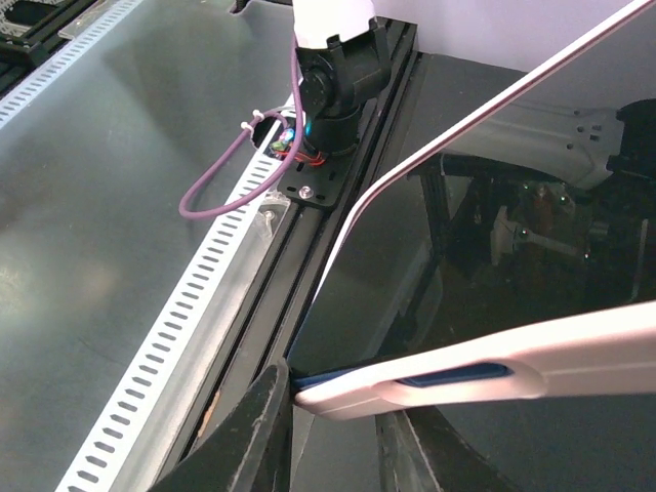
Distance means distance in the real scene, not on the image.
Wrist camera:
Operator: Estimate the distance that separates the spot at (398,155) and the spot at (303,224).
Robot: 15.8 cm
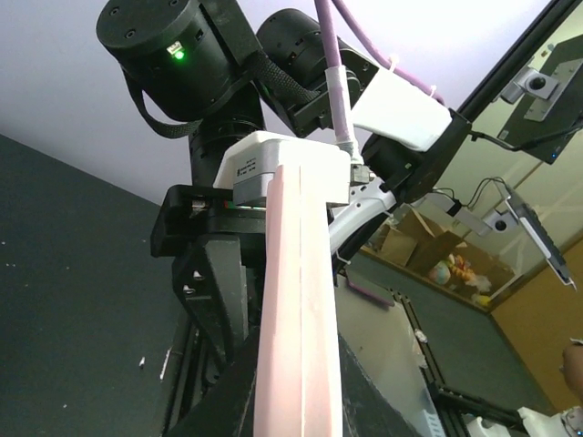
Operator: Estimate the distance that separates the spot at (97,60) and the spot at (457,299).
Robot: 366.4 cm
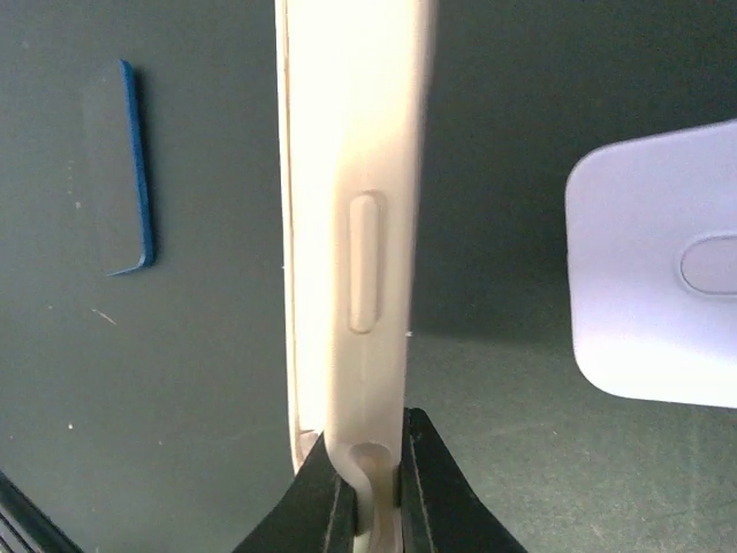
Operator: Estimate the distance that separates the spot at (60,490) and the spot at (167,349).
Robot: 26.1 cm
